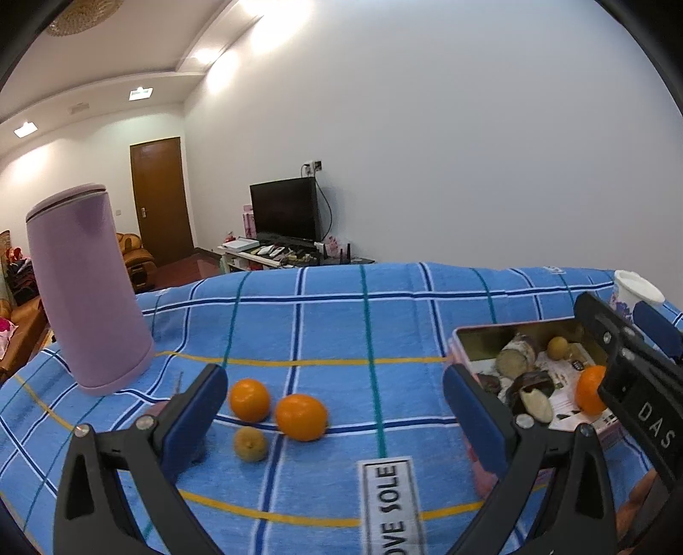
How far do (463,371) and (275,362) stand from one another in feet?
0.678

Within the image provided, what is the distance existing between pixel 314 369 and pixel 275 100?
228.6 centimetres

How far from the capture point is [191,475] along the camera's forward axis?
0.448 ft

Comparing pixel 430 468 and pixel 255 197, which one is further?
pixel 255 197

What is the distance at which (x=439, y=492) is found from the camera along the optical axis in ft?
0.403

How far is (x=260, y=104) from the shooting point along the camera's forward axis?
1856mm

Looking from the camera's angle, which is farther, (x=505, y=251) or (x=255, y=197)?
(x=255, y=197)

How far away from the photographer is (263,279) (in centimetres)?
33.1

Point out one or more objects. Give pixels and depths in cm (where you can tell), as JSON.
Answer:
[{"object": "label", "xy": [391, 504], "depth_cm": 12.1}, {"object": "tall mauve cylinder", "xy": [88, 290]}, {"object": "small brownish-yellow fruit", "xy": [250, 444], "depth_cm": 15.4}]

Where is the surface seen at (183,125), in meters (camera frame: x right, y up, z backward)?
(-2.546, 2.831, -3.208)

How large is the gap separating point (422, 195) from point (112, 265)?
1367 millimetres

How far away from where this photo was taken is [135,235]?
2869 mm

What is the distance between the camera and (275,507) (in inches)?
4.83

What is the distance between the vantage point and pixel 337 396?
22.0 centimetres

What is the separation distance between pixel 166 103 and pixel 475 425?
5.094 meters

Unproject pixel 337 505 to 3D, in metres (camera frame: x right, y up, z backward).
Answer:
(0.002, -0.135, -0.124)

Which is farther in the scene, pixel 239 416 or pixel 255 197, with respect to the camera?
pixel 255 197

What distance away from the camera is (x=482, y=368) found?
0.226 metres
